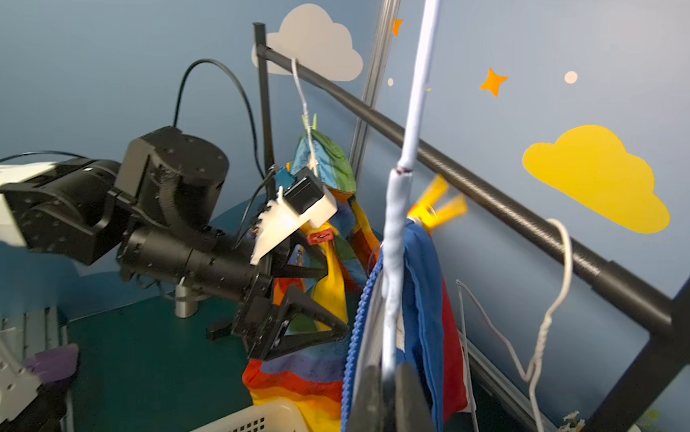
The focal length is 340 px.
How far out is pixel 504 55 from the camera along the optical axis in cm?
66.7

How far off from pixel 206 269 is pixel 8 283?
2.248ft

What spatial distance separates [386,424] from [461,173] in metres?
0.31

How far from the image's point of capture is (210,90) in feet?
2.54

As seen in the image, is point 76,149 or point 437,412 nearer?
point 437,412

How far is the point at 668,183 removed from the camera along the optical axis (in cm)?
48.2

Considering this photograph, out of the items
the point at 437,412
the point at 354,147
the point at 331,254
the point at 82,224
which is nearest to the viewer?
the point at 437,412

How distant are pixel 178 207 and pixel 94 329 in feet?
2.22

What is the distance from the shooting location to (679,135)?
0.46 m

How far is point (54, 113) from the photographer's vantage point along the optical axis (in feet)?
2.16

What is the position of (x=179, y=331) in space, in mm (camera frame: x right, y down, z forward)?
(-364, 237, 830)

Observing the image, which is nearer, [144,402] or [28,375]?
[28,375]

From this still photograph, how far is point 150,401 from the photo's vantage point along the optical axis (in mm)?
700

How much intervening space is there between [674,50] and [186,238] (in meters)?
0.69

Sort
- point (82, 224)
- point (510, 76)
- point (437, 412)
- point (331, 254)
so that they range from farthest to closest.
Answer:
1. point (510, 76)
2. point (331, 254)
3. point (82, 224)
4. point (437, 412)

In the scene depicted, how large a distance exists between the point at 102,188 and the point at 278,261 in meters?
0.17

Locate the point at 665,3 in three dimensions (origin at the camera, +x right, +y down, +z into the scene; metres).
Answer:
(0.483, -0.297, 0.449)

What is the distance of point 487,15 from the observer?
68.6 cm

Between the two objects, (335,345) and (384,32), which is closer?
(335,345)

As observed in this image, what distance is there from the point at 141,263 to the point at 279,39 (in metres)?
0.64

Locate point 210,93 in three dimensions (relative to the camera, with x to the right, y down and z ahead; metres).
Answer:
(-0.290, -0.255, 0.779)

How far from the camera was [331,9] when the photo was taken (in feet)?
2.72

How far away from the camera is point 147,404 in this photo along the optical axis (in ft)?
2.28
